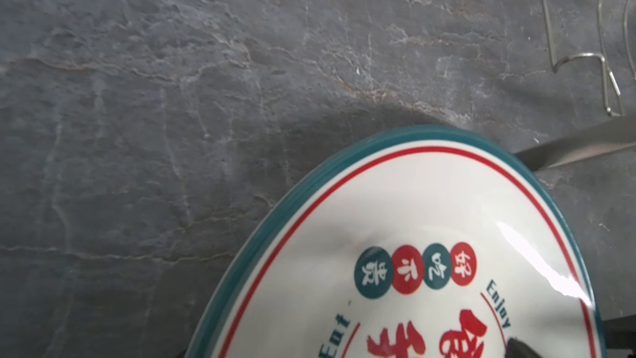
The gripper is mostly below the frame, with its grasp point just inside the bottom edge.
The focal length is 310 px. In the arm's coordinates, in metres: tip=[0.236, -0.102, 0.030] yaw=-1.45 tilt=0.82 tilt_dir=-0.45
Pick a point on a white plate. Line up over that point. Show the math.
White plate: at (414, 257)
Going straight down, the gripper lands at: (336, 344)
Gap right in the picture ~ 0.033 m
Gap up in the picture ~ 0.026 m
Picture right, in the arm's axes = (cos(yaw), sin(yaw)) = (cos(-1.45), sin(-1.45)) = (0.121, -0.993)
Picture up, in the arm's axes = (-sin(yaw), cos(yaw)) = (0.993, 0.121)
Move = gap right * picture right + gap up * picture up = 0.033 * (0.121, -0.993) + 0.026 * (0.993, 0.121) = (0.030, -0.030) m
New position = tip + move = (0.236, -0.102) + (0.030, -0.030) = (0.266, -0.132) m
Distance to move = sqrt(0.030**2 + (-0.030)**2) = 0.042 m
Lined up already (within 0.02 m)? 0.042 >= 0.02, so no
